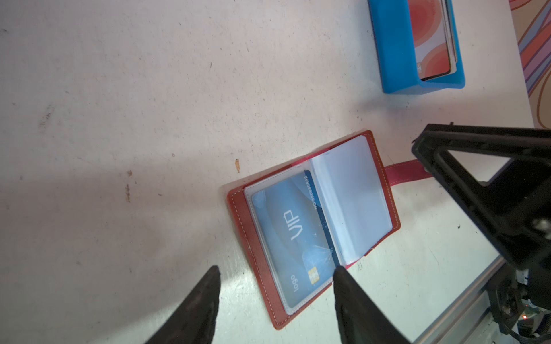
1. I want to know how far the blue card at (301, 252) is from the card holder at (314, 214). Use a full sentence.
As the crow flies, the blue card at (301, 252) to the card holder at (314, 214) is 0.030 meters.
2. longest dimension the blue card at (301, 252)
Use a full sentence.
The estimated length of the blue card at (301, 252) is 0.086 meters.
